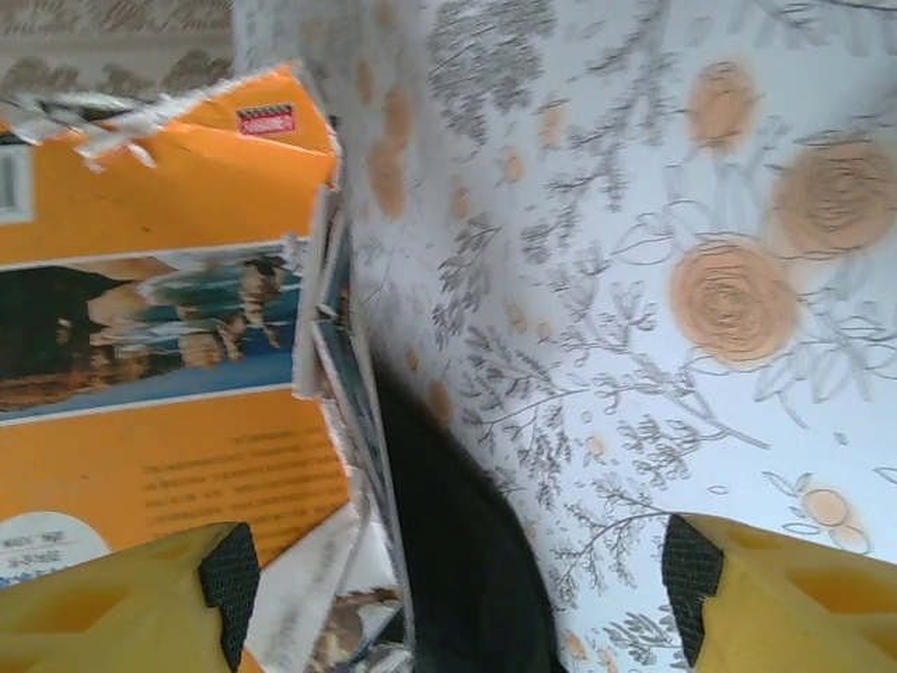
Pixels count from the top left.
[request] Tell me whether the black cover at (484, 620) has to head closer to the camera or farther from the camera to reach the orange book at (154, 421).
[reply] closer
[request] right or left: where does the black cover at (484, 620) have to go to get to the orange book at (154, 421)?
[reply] left
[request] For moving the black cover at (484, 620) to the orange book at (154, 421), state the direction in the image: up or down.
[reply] up
